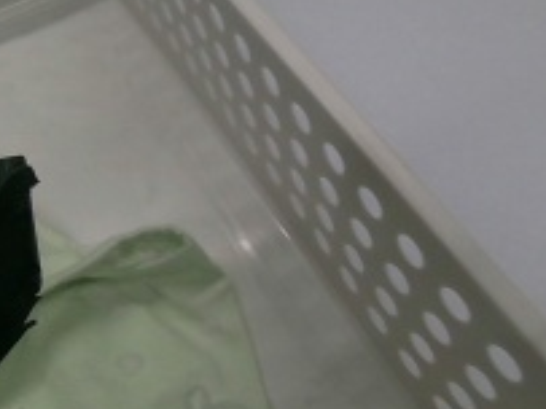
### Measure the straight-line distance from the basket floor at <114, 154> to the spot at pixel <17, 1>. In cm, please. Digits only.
11

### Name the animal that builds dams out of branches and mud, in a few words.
The beaver

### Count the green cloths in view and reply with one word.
One

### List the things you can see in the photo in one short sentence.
A pale basket with holes in its side, a light green cloth and a dark object at the left edge.

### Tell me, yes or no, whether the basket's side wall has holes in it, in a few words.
Yes, rows of holes.

